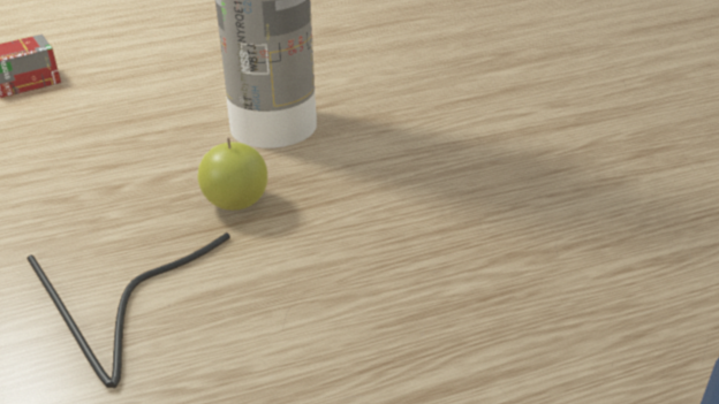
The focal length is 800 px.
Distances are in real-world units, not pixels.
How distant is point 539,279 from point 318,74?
40.5cm

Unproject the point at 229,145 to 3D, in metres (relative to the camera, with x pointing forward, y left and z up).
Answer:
(0.665, 0.109, 0.047)

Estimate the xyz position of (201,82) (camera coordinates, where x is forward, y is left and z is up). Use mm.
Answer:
(898, 180, 136)

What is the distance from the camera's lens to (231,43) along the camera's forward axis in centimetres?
72.5

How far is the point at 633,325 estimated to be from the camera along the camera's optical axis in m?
0.57

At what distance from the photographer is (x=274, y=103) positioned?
749mm

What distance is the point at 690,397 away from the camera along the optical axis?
515mm

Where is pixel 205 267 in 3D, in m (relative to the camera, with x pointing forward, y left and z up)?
(0.625, 0.122, -0.052)

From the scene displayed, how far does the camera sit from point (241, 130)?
2.547 feet

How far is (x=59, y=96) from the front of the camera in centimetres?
87.6

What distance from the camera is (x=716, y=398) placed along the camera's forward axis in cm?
34.5

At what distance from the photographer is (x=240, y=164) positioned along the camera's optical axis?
657 mm

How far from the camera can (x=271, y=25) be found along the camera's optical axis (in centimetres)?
70.7

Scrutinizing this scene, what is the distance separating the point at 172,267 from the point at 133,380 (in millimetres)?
115
